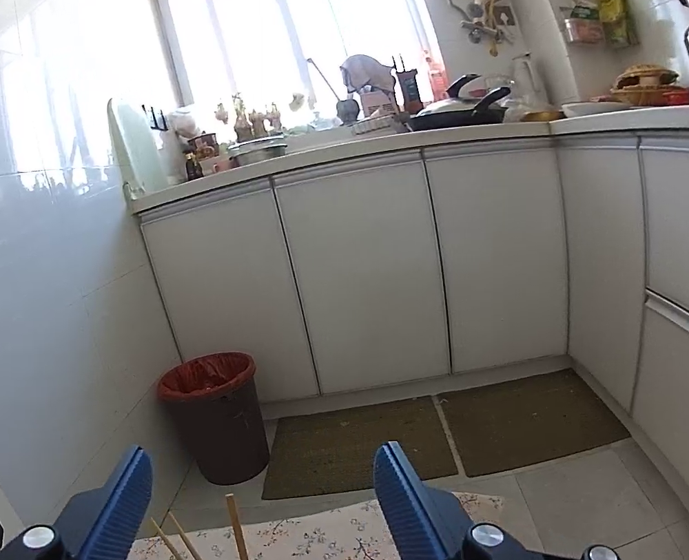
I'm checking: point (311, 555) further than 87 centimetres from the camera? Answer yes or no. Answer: No
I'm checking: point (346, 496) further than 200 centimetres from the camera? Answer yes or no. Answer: No
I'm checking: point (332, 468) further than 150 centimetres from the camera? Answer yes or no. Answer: No
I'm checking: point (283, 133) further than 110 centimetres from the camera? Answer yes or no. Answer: Yes
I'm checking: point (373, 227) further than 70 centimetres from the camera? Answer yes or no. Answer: Yes
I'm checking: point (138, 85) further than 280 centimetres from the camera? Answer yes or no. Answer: No
